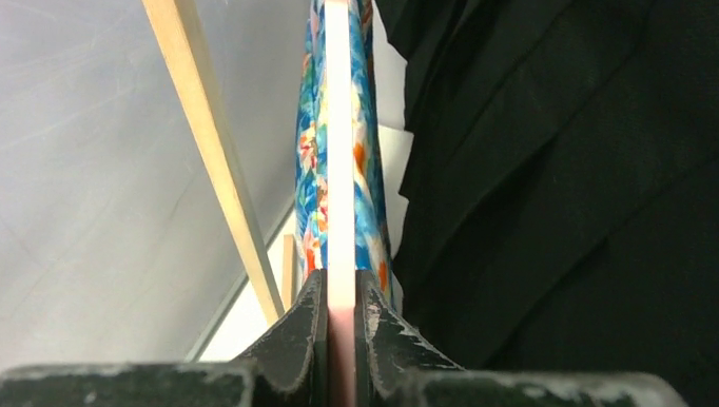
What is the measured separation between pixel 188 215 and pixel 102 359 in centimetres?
14.8

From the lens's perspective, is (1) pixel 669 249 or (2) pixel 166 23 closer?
(1) pixel 669 249

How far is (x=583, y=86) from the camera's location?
16.0 cm

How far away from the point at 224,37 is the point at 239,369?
0.43 metres

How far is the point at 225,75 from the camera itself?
437mm

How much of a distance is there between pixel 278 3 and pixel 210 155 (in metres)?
0.32

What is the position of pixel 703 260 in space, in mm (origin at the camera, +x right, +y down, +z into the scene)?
(86, 14, 114)

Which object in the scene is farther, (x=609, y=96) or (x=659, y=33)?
(x=609, y=96)

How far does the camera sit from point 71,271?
0.33m

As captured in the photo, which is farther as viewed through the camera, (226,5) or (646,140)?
(226,5)

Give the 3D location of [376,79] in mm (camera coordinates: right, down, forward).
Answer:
(24, -177, 662)

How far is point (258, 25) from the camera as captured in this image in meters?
0.47

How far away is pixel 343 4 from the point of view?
0.13m

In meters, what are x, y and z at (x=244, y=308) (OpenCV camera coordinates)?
(-0.135, 0.123, 0.524)

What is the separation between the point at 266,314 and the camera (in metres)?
0.40

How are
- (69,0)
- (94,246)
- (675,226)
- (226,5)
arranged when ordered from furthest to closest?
(226,5), (94,246), (69,0), (675,226)

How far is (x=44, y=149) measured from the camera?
284 millimetres

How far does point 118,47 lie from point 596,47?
299 mm

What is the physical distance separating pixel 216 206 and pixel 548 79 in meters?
0.38

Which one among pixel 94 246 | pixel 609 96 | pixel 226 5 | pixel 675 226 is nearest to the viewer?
pixel 675 226

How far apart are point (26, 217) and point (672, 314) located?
13.43 inches

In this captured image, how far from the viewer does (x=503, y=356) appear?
8.31 inches

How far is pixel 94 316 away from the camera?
1.200 feet
